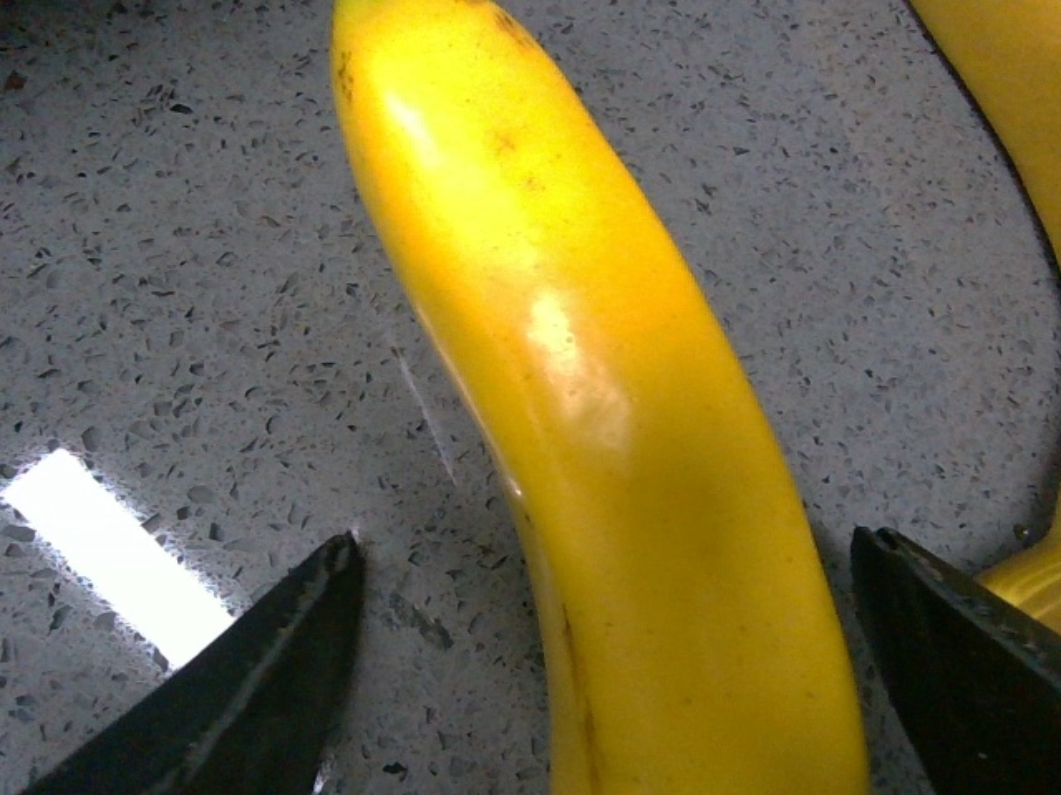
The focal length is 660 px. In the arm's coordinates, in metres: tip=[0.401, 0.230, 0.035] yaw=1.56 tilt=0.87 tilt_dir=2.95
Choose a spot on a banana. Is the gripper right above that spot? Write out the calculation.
Banana: pixel (612, 413)
Where the gripper would land: (583, 553)
Offset right in the image: about -0.005 m (measured in the arm's xy plane; from this camera angle, the point appears right of the landing spot)
Offset up in the image: about 0.013 m
Image right, in the arm's axes = (cos(yaw), sin(yaw)) = (cos(1.56), sin(1.56)) = (0.011, 1.000)
Image up, in the arm's axes = (-sin(yaw), cos(yaw)) = (-1.000, 0.011)
Move = offset right * image right + offset up * image up = -0.005 * (0.011, 1.000) + 0.013 * (-1.000, 0.011) = (-0.013, -0.005) m
Target = tip + move = (0.401, 0.230) + (-0.013, -0.005) = (0.388, 0.225) m
Length of the move = sqrt((-0.013)^2 + (-0.005)^2) = 0.014 m
Lined up (within 0.02 m)? 0.014 < 0.02, so yes
